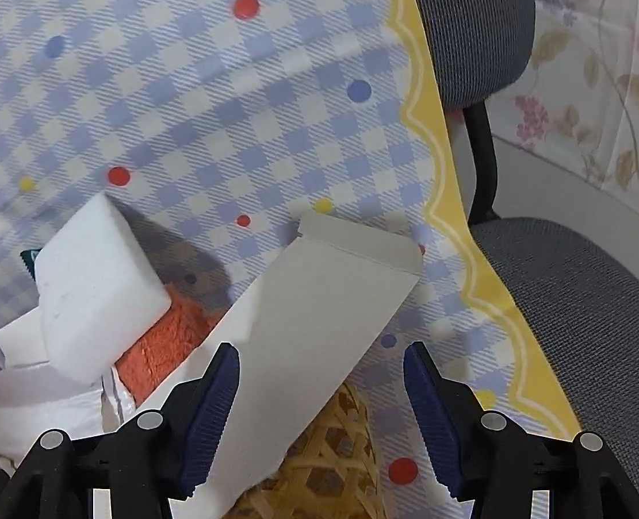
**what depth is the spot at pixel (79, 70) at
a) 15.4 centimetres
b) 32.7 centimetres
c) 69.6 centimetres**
a

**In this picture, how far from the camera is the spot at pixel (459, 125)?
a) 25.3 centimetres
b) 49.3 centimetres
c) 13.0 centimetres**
a

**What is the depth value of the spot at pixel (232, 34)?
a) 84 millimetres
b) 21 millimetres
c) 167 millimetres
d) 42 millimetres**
c

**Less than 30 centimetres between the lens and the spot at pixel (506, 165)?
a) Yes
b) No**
b

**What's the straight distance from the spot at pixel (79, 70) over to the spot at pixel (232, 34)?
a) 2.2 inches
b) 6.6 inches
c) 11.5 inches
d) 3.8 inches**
d

